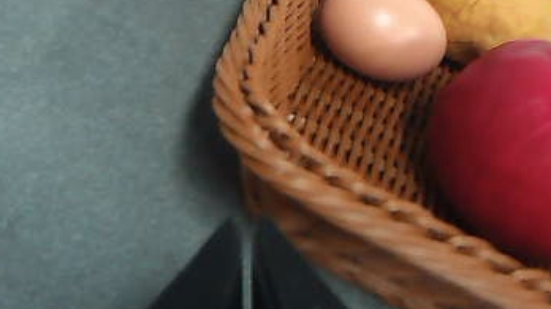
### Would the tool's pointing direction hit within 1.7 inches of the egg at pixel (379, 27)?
no

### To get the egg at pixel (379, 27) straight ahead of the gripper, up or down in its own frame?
down

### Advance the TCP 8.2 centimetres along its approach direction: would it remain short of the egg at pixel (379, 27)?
yes

